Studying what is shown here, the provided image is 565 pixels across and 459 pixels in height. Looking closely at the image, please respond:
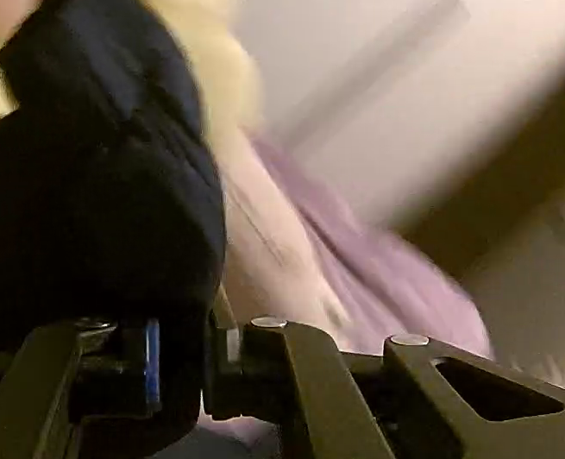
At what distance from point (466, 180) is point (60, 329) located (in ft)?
13.71

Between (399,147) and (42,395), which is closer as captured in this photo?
(42,395)

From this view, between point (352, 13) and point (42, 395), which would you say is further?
point (352, 13)

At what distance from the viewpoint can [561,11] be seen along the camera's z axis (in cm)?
218.4

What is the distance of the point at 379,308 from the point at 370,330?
0.04 m

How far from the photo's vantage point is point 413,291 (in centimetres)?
104.0

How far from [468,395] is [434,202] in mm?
4168

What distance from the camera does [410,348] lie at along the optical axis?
0.318ft

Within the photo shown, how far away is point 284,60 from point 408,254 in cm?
118.8

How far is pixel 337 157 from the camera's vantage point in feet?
7.44

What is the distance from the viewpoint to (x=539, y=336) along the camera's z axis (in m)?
2.82

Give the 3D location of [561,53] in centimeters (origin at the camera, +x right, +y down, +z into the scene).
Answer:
(109.3, -62.8, 225.3)

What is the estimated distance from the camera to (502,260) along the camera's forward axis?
3.36 metres

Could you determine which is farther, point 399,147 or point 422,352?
point 399,147

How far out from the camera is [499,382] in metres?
0.09

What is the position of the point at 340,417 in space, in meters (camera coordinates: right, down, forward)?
(0.008, 0.023, 0.078)

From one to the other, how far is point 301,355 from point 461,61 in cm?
227.8

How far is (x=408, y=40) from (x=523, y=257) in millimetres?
1615

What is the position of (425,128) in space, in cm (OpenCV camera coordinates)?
(52.1, -35.1, 227.6)

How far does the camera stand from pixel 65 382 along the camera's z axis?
3.25 inches

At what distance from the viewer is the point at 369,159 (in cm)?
229.0
